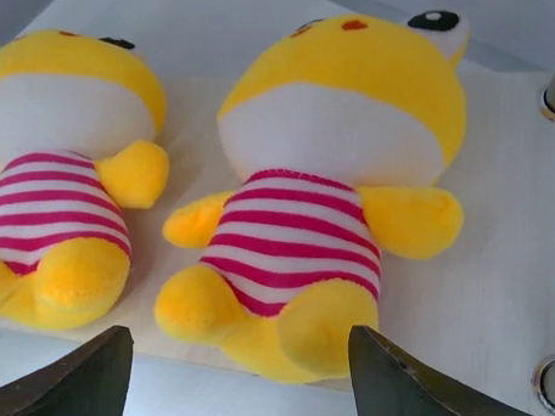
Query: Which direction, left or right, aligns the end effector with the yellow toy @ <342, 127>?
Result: Right.
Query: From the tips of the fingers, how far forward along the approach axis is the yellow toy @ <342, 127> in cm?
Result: Approx. 9.6 centimetres.
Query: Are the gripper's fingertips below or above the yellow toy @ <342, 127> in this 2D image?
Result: Below.
